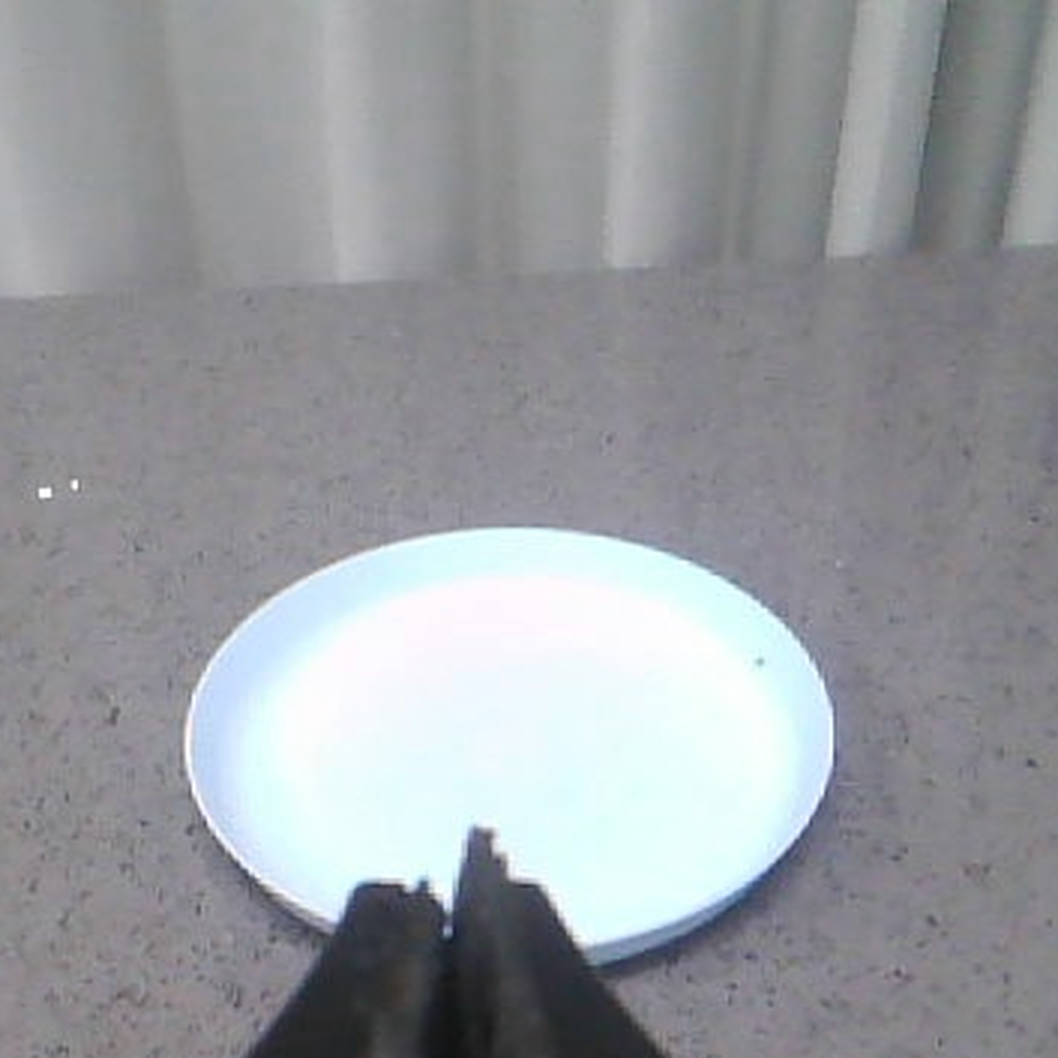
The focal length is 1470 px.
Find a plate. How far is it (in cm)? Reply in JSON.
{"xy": [561, 690], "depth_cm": 46.3}
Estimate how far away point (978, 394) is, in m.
0.60
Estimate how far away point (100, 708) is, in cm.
46.6
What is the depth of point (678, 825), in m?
0.41
